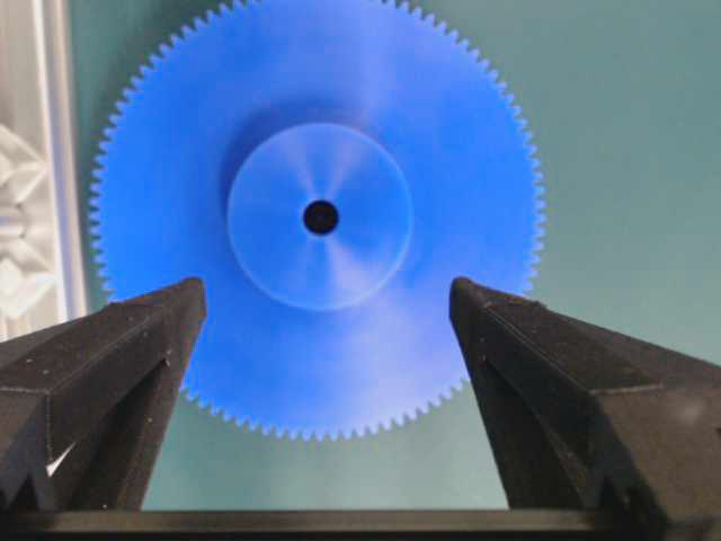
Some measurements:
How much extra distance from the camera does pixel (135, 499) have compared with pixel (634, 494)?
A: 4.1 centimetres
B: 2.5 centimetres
A: 4.1 centimetres

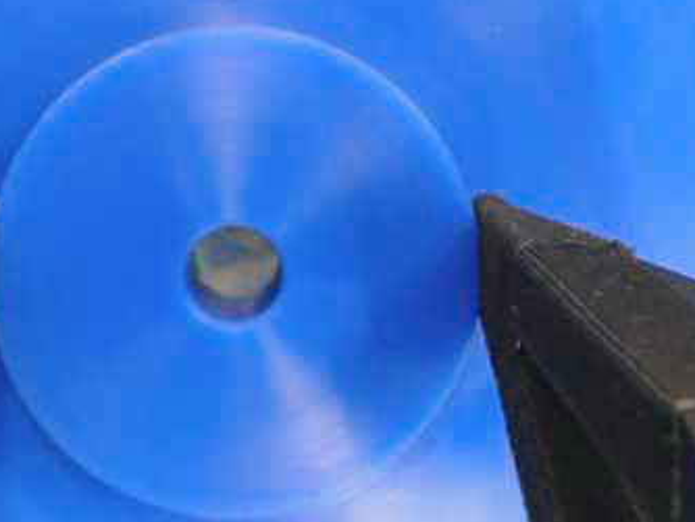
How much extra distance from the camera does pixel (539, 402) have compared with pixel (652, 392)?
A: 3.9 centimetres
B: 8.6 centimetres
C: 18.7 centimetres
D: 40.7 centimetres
A: 3.9 centimetres

